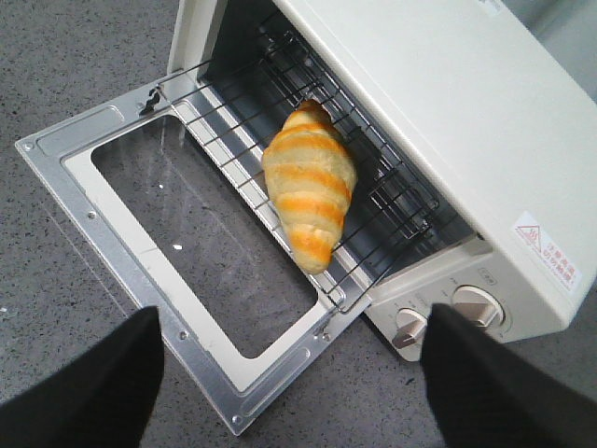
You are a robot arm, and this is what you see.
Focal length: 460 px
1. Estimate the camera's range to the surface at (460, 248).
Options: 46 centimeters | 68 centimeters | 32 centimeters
32 centimeters
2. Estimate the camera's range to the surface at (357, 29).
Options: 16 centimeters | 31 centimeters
31 centimeters
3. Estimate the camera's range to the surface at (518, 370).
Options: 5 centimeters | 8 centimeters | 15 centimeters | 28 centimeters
8 centimeters
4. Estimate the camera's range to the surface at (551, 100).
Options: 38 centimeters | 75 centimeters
38 centimeters
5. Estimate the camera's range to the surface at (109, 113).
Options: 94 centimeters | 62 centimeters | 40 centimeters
40 centimeters
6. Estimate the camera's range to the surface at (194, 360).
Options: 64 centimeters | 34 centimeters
34 centimeters
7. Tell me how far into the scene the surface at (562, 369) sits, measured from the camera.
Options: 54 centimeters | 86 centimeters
54 centimeters
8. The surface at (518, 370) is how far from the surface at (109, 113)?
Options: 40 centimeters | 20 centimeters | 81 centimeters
40 centimeters
